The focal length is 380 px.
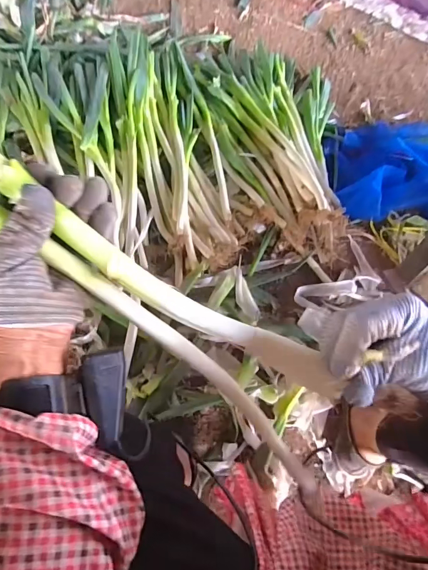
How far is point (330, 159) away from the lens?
1.054m

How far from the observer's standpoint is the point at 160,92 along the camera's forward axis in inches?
40.33

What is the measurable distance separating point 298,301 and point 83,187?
67.8 centimetres

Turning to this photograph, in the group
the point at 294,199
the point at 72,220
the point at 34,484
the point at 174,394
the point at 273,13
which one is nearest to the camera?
the point at 34,484

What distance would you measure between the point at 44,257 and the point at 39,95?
878 millimetres

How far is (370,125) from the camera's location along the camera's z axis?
112.1cm

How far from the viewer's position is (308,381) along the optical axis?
1.020 feet

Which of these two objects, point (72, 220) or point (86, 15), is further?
point (86, 15)

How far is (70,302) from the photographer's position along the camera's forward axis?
0.951 ft

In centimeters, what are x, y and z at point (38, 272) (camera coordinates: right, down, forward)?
(-12.6, -0.9, 27.0)

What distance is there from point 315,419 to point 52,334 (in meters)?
0.621

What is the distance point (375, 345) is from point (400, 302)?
0.125 feet

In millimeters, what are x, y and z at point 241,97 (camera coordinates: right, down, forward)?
(75, -519, 1038)

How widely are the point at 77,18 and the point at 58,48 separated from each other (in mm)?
146

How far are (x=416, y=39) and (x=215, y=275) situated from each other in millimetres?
1197

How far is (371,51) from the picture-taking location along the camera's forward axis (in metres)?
1.289

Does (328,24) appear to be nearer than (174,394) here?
No

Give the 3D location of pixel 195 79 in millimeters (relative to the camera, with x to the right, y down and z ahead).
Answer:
(-52, -579, 1056)

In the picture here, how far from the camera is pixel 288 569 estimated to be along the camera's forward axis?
0.366 metres

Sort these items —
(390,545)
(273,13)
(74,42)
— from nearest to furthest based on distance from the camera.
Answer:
(390,545)
(74,42)
(273,13)

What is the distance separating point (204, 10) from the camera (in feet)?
4.398

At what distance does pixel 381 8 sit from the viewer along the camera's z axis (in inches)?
55.10

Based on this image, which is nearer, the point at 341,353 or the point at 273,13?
the point at 341,353
